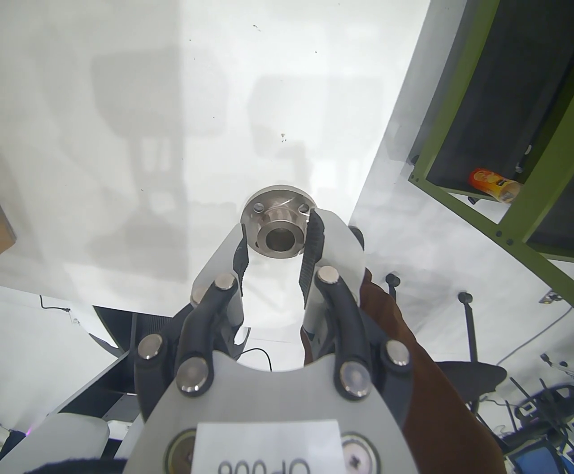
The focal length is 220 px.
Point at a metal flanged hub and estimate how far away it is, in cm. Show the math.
Location: (277, 226)
Opposite edges: (265, 255), (286, 185)
Span in pixels = sqrt((286 - 265)^2 + (255 - 185)^2) = 73 px
Physical span: about 4.7 cm
Depth = focal length * physical span / span in pixels = 220 * 4.7 / 73 = 14.2 cm
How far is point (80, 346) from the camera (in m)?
1.25
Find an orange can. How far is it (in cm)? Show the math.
Location: (492, 182)
Opposite edges: (489, 195), (498, 174)
Span in pixels = sqrt((498 - 489)^2 + (195 - 174)^2) = 23 px
Physical span: about 6.4 cm
Depth = focal length * physical span / span in pixels = 220 * 6.4 / 23 = 61.2 cm
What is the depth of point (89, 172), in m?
0.14
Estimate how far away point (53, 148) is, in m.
0.13
